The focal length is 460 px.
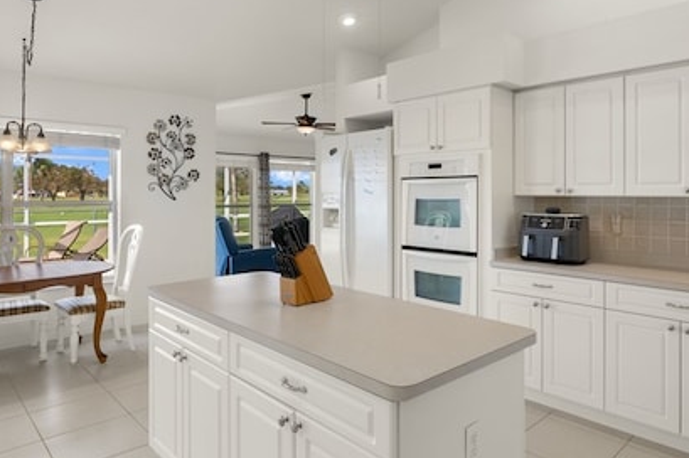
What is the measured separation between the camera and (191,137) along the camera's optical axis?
544 centimetres

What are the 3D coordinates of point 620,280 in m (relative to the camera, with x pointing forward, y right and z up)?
(2.47, 1.54, -0.28)

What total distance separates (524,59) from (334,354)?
258 centimetres

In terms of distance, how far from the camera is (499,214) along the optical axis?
3.08 metres

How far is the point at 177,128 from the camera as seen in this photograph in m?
5.32

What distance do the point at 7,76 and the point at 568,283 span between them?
4.97 meters

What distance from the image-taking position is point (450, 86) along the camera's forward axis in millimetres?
3167

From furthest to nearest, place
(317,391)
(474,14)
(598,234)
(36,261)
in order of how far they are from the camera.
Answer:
(36,261) → (474,14) → (598,234) → (317,391)

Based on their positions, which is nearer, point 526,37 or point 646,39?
point 646,39

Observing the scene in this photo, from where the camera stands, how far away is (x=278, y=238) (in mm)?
1875

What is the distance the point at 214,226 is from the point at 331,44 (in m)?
2.72

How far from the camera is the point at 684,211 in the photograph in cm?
267

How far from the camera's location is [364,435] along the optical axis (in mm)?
1250

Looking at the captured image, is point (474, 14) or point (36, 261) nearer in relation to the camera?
point (474, 14)

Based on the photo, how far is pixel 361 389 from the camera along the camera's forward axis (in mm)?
1244

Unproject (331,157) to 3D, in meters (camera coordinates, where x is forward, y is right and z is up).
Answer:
(4.24, -0.11, 0.67)

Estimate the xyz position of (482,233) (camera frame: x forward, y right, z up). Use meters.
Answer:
(3.10, 0.95, -0.02)

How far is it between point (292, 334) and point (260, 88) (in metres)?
4.35

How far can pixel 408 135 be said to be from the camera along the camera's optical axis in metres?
3.50

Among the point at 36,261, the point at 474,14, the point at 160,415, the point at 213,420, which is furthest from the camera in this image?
the point at 36,261

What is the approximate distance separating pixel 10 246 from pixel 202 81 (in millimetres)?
2350

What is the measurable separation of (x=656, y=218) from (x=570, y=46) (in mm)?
1223
